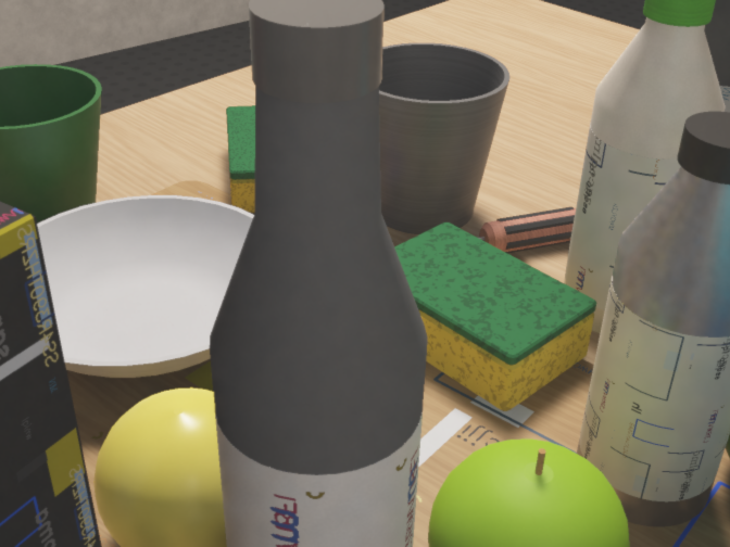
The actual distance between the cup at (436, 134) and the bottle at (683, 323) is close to 227 mm.
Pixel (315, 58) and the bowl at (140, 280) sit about 339 mm from each other.
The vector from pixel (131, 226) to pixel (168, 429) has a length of 221 mm.
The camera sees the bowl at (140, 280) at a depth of 518 mm.
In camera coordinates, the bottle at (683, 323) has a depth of 331 mm.
